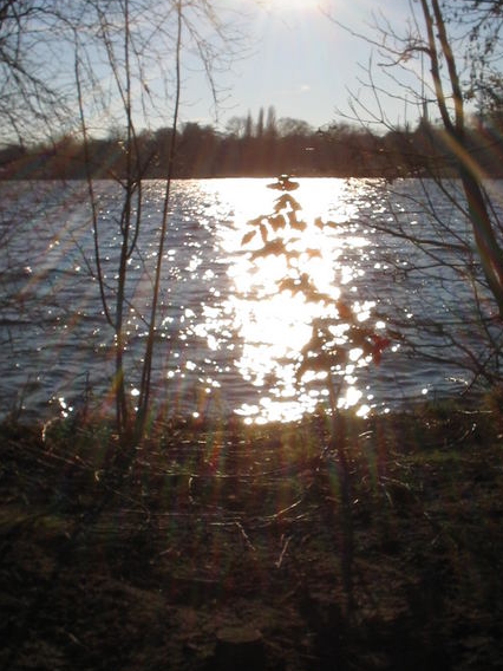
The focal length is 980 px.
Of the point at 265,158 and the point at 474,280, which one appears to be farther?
the point at 265,158

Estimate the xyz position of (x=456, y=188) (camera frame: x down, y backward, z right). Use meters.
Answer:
(-1.10, -7.25, 1.53)

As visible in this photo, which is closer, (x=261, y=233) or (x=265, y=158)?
(x=261, y=233)

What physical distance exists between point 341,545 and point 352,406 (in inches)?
265

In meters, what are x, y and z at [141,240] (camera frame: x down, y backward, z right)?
(-3.38, -34.97, -3.92)

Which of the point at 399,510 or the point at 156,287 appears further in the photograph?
the point at 156,287

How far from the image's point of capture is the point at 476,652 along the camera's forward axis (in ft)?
11.7

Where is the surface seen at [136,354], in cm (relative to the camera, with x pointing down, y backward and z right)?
(29, -1464, -171)

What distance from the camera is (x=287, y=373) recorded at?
13888mm

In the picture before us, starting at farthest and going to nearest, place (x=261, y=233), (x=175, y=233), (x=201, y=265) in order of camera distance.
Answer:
(x=175, y=233) → (x=201, y=265) → (x=261, y=233)

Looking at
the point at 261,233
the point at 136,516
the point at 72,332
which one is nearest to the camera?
the point at 136,516

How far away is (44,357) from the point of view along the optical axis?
533 inches

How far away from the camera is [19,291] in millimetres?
5320

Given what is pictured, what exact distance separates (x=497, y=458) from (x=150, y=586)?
2.86 meters

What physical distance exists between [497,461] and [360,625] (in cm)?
261

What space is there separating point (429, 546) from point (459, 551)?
15cm

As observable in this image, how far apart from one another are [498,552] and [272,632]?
130cm

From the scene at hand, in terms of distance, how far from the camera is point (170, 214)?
53.6 metres

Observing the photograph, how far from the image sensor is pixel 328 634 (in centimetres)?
374

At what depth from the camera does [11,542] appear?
4.45 m

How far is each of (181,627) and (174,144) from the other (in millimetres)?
3501

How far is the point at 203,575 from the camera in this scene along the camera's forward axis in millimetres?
4303

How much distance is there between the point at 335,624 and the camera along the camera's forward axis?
150 inches
